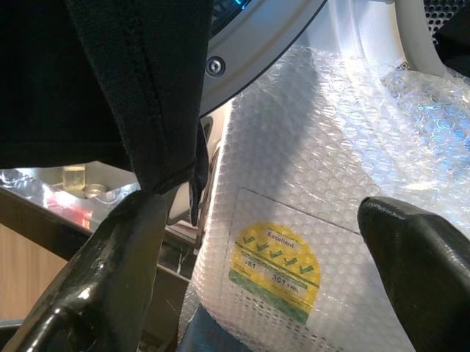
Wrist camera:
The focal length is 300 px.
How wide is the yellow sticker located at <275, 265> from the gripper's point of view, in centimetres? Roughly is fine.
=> 8 centimeters.
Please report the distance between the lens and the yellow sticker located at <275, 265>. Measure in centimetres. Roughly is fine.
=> 26 centimeters.
